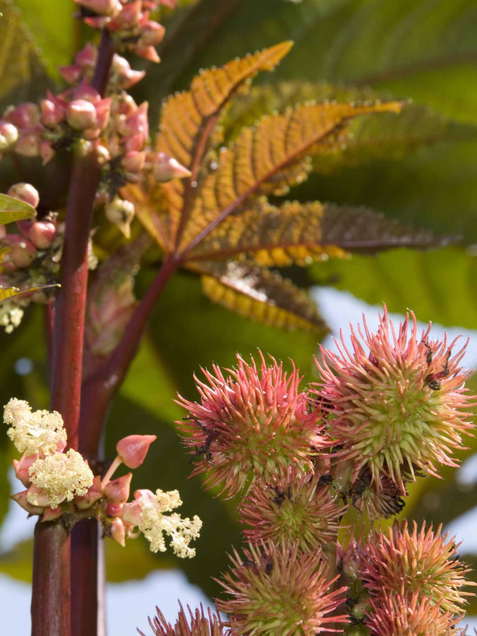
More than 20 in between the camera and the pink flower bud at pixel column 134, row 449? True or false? false
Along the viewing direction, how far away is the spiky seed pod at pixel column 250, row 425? around 9.7 in
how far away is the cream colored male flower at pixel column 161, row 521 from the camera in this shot around 10.0 in
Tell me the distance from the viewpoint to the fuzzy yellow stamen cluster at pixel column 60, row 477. around 9.6 in
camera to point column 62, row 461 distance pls around 9.6 in
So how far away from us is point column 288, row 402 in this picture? around 9.8 in
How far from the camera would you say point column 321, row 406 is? around 9.7 in
